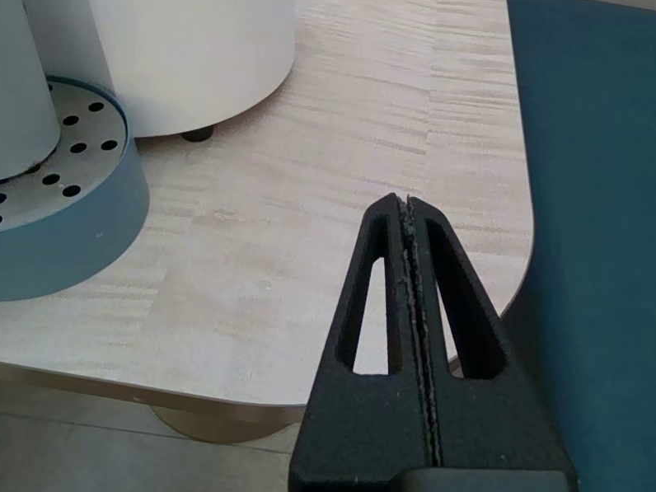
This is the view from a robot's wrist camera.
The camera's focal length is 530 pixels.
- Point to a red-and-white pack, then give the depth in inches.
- no red-and-white pack in this image
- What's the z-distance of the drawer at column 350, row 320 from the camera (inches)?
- no drawer visible
